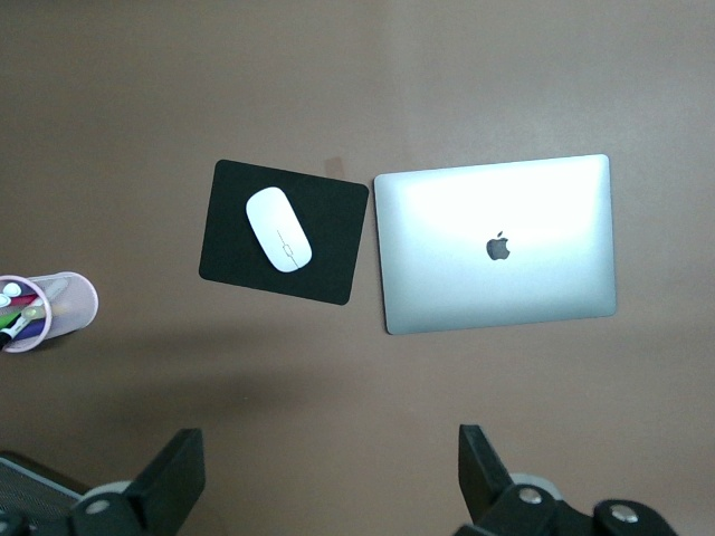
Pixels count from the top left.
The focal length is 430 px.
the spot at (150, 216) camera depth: 22.8in
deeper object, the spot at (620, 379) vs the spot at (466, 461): The spot at (620, 379)
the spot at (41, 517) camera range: 22.5in
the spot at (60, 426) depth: 23.8in
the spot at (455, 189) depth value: 22.0in
